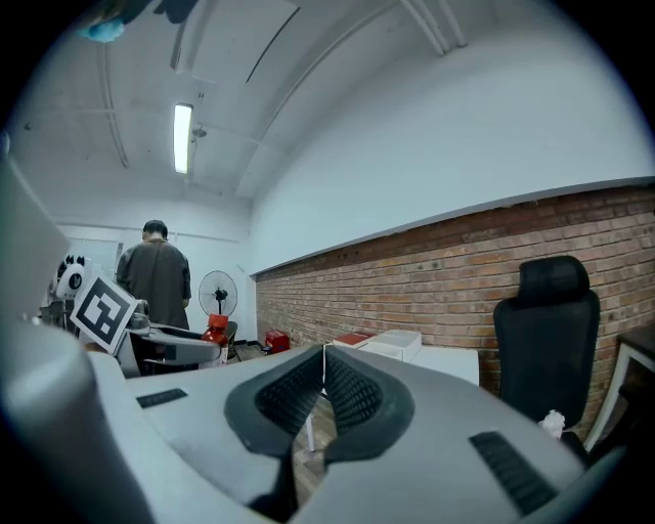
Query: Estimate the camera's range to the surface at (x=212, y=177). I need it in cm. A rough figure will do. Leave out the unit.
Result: 230
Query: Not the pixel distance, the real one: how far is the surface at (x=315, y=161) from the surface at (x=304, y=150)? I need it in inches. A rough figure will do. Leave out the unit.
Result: 16
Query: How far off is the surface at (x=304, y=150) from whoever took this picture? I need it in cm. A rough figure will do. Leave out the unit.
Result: 158
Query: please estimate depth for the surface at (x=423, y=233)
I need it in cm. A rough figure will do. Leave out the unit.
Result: 78
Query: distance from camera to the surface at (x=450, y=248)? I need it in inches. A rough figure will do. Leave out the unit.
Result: 26
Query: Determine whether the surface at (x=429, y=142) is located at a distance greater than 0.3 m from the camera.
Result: yep
